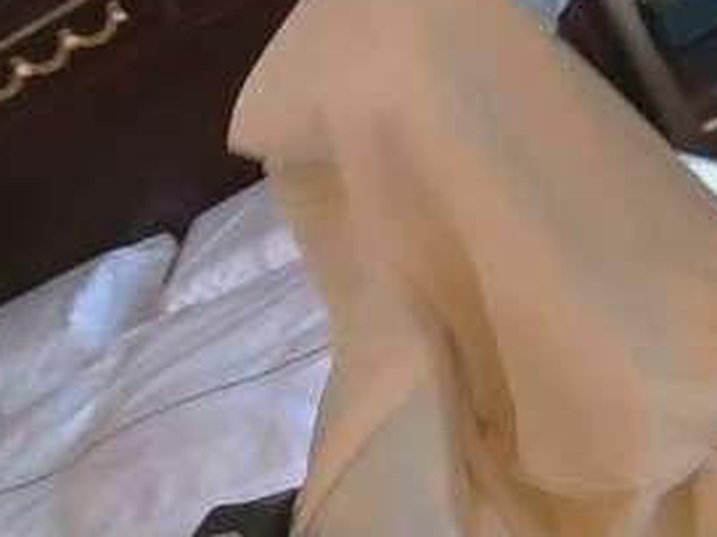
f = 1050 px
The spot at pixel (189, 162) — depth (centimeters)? 206.5
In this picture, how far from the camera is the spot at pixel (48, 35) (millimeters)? 1994
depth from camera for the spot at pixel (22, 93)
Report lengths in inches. 80.6
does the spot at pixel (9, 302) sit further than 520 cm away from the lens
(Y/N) N.
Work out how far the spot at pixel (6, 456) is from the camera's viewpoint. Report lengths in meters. 1.379
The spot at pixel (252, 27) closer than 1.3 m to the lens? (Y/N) N.
